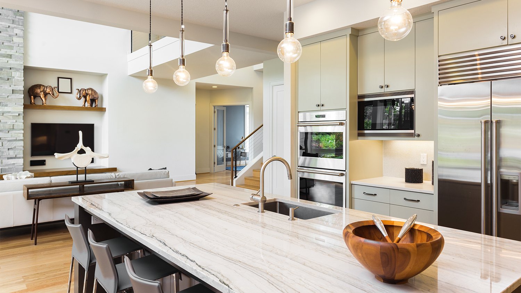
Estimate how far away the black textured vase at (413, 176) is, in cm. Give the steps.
Edges: (404, 175), (423, 175)
Actual span ≈ 19.6 cm
Apparent span = 423 - 404 = 19 px
Focal length ≈ 340 px
Depth = focal length · actual span / apparent span = 340 · 19.6 / 19 = 350.7 cm
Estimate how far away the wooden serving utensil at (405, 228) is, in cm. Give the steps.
Edges: (414, 214), (396, 243)
Actual span ≈ 12.1 cm
Apparent span = √((414 - 396)² + (243 - 214)²) = 34 px
Depth = focal length · actual span / apparent span = 340 · 12.1 / 34 = 121.0 cm
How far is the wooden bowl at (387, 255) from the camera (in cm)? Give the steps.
Edges: (344, 242), (444, 242)
Actual span ≈ 30.3 cm
Apparent span = 444 - 344 = 100 px
Depth = focal length · actual span / apparent span = 340 · 30.3 / 100 = 103.0 cm
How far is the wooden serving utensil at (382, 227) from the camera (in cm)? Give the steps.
Edges: (373, 215), (391, 242)
Actual span ≈ 12.5 cm
Apparent span = √((391 - 373)² + (242 - 215)²) = 32 px
Depth = focal length · actual span / apparent span = 340 · 12.5 / 32 = 132.8 cm
